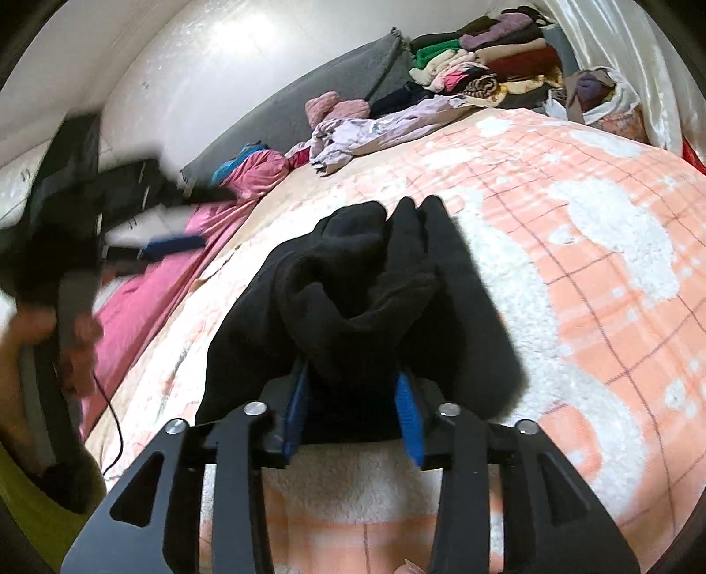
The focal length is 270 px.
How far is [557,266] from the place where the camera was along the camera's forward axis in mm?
144

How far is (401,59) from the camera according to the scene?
54.37 inches

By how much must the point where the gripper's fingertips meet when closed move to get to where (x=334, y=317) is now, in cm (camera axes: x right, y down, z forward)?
(-0.8, -2.5, -1.7)

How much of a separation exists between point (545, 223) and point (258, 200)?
1.414m

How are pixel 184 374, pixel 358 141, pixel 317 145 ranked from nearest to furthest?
pixel 184 374
pixel 358 141
pixel 317 145

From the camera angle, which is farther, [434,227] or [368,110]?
[368,110]

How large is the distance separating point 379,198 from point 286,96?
1.884 metres

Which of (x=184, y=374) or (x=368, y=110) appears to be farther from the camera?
(x=368, y=110)

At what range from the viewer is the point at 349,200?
0.485 metres

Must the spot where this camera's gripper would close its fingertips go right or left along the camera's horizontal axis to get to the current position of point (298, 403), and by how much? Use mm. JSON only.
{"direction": "left", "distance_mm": 19}

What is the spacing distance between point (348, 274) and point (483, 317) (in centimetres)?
8.2

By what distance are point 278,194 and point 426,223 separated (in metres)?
1.070

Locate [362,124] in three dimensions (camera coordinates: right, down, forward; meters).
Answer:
(0.043, -0.642, 0.913)

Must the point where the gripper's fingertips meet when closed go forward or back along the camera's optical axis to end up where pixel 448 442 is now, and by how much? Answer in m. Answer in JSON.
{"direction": "back", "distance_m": 0.066}

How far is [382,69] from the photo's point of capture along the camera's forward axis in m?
1.437

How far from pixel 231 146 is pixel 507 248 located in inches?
91.26

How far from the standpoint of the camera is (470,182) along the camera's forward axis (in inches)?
11.95

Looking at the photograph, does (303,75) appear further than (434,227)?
Yes

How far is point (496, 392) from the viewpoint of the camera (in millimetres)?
113

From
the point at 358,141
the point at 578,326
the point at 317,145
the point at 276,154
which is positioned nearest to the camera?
the point at 578,326

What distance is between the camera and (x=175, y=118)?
5.724ft

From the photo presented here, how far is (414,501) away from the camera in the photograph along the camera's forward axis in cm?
10.1

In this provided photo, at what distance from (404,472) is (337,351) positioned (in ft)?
0.257

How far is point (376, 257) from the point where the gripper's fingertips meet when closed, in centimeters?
7.8

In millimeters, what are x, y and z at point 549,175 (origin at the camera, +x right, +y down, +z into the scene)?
(226, -130, 226)

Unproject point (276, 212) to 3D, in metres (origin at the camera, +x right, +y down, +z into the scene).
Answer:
(-0.238, -0.247, 0.818)

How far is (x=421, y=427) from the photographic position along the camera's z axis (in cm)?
6.9
